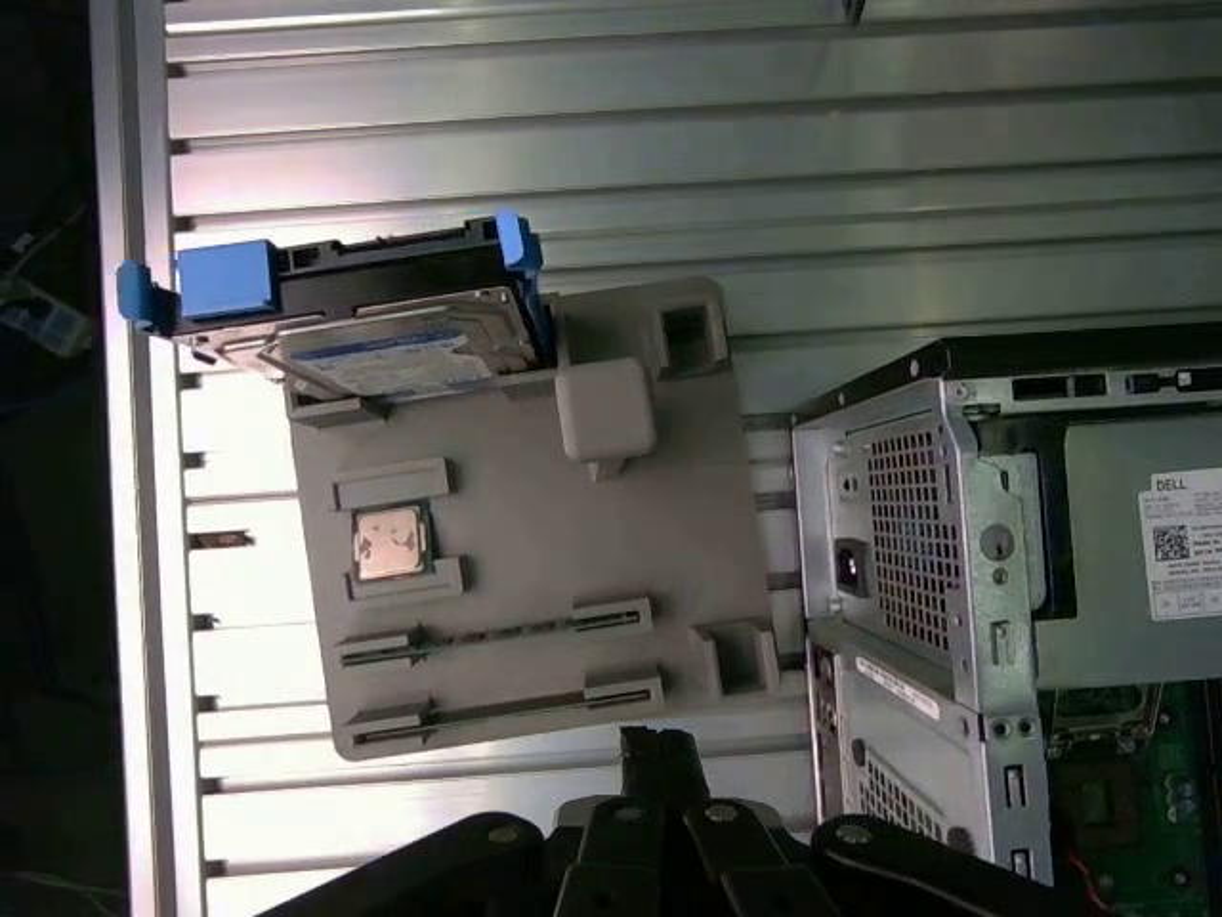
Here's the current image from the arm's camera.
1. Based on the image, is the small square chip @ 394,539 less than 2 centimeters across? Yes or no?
no
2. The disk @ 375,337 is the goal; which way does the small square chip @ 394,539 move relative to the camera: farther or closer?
closer
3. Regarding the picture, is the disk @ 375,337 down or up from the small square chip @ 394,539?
up
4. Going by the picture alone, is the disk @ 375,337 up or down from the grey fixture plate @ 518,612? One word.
up
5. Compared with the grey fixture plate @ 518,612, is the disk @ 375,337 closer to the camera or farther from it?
closer
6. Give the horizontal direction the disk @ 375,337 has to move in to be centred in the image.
right
